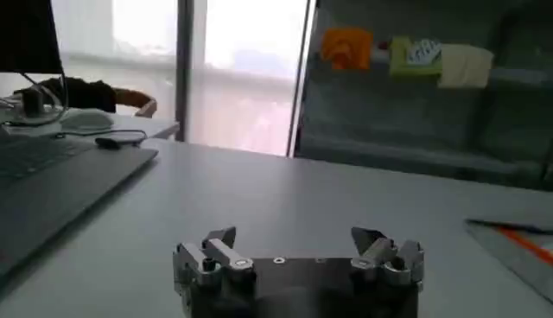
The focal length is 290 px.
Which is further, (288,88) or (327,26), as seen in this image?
(288,88)

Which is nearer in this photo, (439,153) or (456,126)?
(439,153)

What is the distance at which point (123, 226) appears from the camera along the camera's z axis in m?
0.297

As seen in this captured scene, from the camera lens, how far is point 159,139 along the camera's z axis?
0.633 metres

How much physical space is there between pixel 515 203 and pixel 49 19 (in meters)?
1.175

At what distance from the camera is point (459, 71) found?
3.533 feet

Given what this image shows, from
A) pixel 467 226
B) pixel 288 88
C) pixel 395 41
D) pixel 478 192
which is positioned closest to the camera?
pixel 467 226

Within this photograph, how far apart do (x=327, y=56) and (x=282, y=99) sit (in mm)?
639

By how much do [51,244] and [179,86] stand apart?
5.323 ft

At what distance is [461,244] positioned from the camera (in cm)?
35.4

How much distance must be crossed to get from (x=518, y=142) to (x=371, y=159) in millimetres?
716

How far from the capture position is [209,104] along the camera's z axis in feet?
5.764

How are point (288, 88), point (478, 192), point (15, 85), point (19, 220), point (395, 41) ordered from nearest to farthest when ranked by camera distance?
point (19, 220), point (478, 192), point (395, 41), point (288, 88), point (15, 85)

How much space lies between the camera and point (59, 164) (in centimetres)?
39.3

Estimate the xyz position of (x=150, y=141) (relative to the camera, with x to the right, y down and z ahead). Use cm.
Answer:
(-27.2, -4.6, 61.0)

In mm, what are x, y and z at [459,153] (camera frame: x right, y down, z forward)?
(808, -41, 1258)

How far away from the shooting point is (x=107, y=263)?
0.243 meters

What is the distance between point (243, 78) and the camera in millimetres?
1692

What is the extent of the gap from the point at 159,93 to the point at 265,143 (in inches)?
29.01

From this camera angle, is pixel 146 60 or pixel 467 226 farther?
pixel 146 60

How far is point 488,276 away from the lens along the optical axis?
29.7cm

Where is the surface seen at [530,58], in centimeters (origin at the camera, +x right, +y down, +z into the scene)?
(113.1, -46.5, 126.4)

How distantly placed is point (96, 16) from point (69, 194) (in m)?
1.841
